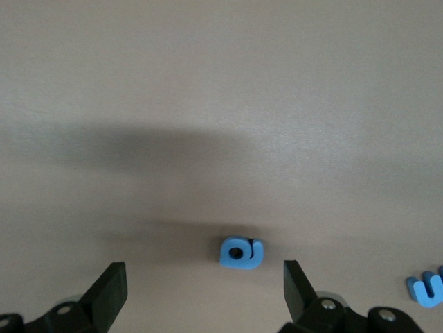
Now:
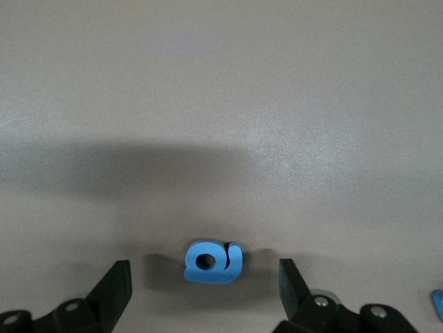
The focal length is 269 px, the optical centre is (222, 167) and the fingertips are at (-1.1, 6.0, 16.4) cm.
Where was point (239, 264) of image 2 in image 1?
[260, 255]
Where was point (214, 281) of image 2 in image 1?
[242, 267]
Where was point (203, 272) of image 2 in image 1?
[233, 260]
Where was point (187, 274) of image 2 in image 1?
[221, 262]
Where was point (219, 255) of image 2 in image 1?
[246, 249]
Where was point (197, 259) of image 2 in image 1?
[229, 251]
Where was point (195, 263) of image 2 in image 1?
[228, 254]
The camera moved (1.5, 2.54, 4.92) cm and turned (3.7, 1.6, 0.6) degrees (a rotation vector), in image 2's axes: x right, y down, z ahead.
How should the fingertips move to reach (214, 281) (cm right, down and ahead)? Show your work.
Match in image 1: (242, 267)
Lens distortion: small
Corrected for the turn = (242, 267) rotated by (-3.7, -1.6, -0.6) degrees = (236, 287)
Parallax in x = 236 - 214 = 22 px
Pixels from centre = 236 - 222 = 14 px
Depth = (focal length × move right - pixels from centre × move ahead) / parallax = (269 × 1.5 - 14 × 4.92) / 22 = (403.5 - 68.88) / 22 = 334.62 / 22 = 15.2 cm
Right of the camera = (x - centre x) × depth / focal length = (214 - 222) × 15.2 / 269 = -0.5 cm
Down from the camera = (y - centre y) × depth / focal length = (281 - 167) × 15.2 / 269 = 6.4 cm
Offset = (right, down, depth) - fingertips = (-0.5, 6.4, 15.2) - (-1.1, 6.0, 16.4) = (0.6, 0.4, -1.2) cm
Between the fingers? yes
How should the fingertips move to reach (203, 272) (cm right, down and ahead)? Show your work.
Match in image 1: (233, 260)
Lens distortion: small
Corrected for the turn = (233, 260) rotated by (-3.7, -1.6, -0.6) degrees = (227, 280)
Parallax in x = 227 - 203 = 24 px
Pixels from centre = 227 - 222 = 5 px
Depth = (focal length × move right - pixels from centre × move ahead) / parallax = (269 × 1.5 - 5 × 4.92) / 24 = (403.5 - 24.6) / 24 = 378.9 / 24 = 15.8 cm
Right of the camera = (x - centre x) × depth / focal length = (203 - 222) × 15.8 / 269 = -1.1 cm
Down from the camera = (y - centre y) × depth / focal length = (272 - 167) × 15.8 / 269 = 6.2 cm
Offset = (right, down, depth) - fingertips = (-1.1, 6.2, 15.8) - (-1.1, 6.0, 16.4) = (0.0, 0.2, -0.6) cm
Between the fingers? yes
